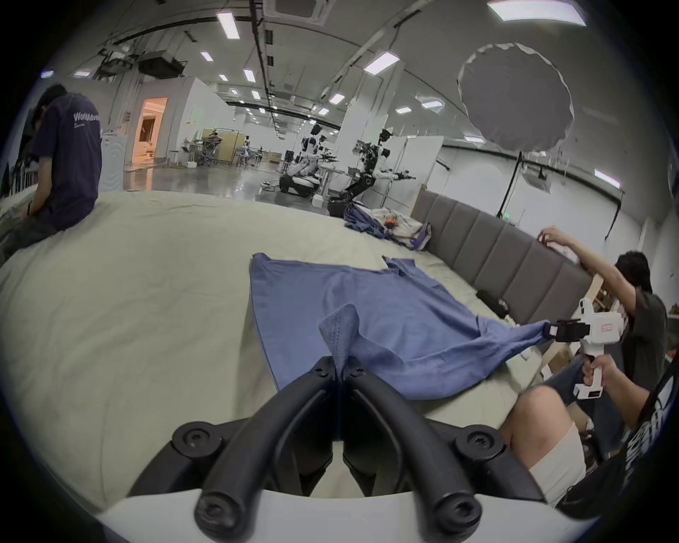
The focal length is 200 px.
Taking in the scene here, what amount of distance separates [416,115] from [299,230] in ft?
28.630

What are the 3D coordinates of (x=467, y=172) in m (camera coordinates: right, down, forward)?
(5.249, -4.106, 6.487)

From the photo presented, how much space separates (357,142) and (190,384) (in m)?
6.387

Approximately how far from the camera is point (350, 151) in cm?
524.3

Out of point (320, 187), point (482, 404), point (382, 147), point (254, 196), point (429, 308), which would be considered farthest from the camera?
point (320, 187)

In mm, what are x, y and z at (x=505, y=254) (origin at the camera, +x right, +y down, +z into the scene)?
(717, -77, 676)

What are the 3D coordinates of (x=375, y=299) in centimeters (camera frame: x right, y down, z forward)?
(8.4, 6.5, 46.6)

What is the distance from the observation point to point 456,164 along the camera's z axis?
691.6cm

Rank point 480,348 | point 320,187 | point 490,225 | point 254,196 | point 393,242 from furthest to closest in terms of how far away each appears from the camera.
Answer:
point 320,187
point 254,196
point 393,242
point 490,225
point 480,348

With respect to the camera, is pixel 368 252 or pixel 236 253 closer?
pixel 236 253

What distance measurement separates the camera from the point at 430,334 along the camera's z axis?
15.60 inches

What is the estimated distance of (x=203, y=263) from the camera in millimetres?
377

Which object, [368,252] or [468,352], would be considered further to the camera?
[368,252]

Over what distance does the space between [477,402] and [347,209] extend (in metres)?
1.108

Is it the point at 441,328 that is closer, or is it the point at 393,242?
the point at 441,328

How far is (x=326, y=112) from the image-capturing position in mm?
5895

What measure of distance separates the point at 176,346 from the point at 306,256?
417 millimetres

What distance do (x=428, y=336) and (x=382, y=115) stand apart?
266.11 inches

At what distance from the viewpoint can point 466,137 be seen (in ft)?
19.011

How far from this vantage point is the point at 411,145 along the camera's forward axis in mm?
2869

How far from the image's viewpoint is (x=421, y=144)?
263.3cm

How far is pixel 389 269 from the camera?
64.6 cm

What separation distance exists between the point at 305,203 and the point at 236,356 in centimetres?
359.1
